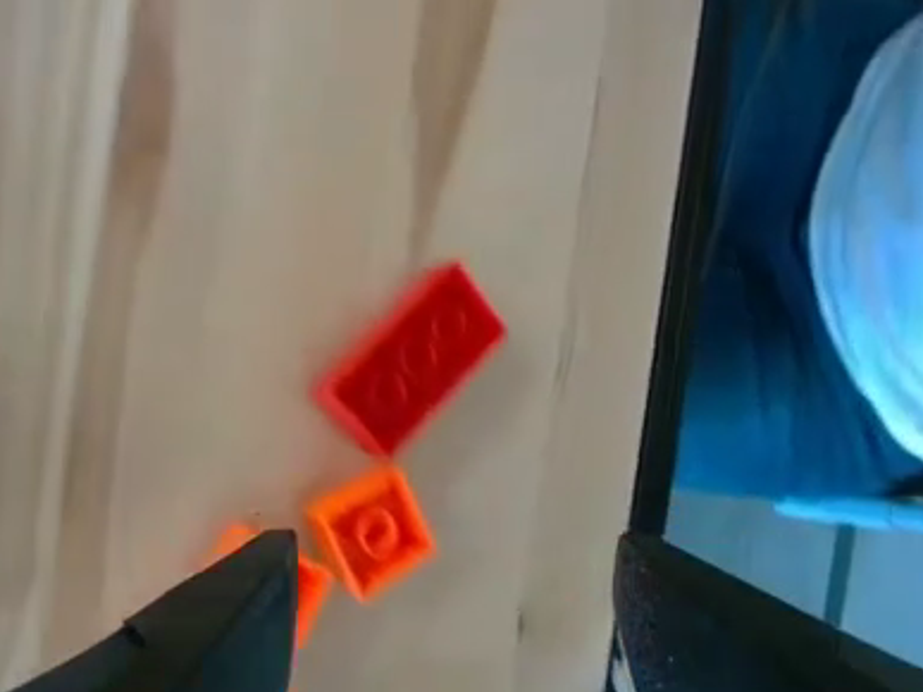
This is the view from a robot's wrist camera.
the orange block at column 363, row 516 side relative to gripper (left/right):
left
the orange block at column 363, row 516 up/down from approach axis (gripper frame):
down by 5.8 centimeters
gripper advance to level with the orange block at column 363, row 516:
13.7 centimeters
